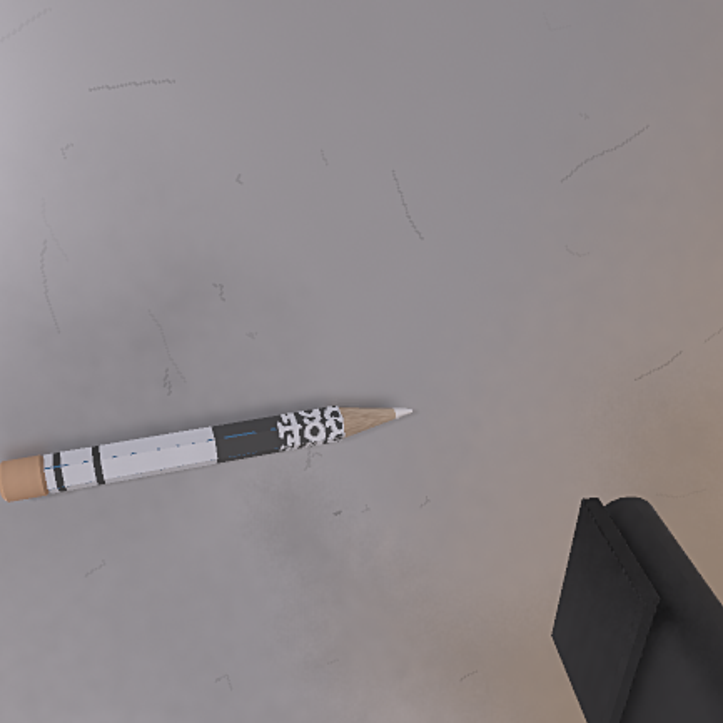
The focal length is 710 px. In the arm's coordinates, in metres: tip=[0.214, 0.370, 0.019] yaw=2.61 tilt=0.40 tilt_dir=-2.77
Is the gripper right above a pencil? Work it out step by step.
Pencil: pixel (184, 449)
Going straight down, the gripper lands at: (160, 405)
Error right in the picture ≈ 0.005 m
Error up in the picture ≈ -0.010 m
Picture right, in the arm's axes = (cos(yaw), sin(yaw)) = (cos(2.61), sin(2.61)) = (-0.862, 0.507)
Picture up, in the arm's axes = (-sin(yaw), cos(yaw)) = (-0.507, -0.862)
Move = error right × picture right + error up × picture up = 0.005 × (-0.862, 0.507) + (-0.010) × (-0.507, -0.862) = (0.001, 0.011) m
New position = tip + move = (0.214, 0.370) + (0.001, 0.011) = (0.215, 0.381) m
Length of the move = √(0.001² + 0.011²) = 0.011 m
Lined up (within 0.02 m)? 0.011 < 0.02, so yes
